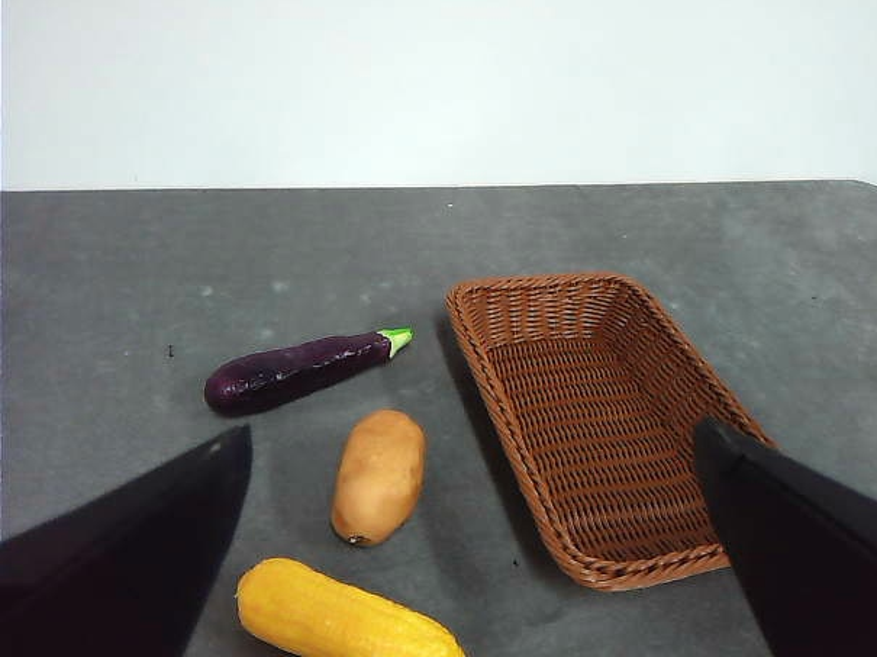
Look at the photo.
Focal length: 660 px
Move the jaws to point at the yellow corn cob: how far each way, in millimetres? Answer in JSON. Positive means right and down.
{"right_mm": -71, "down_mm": 206}
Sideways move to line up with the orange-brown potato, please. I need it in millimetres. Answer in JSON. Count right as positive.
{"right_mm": -58}
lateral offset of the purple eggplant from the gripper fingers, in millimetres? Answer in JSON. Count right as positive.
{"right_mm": -137}
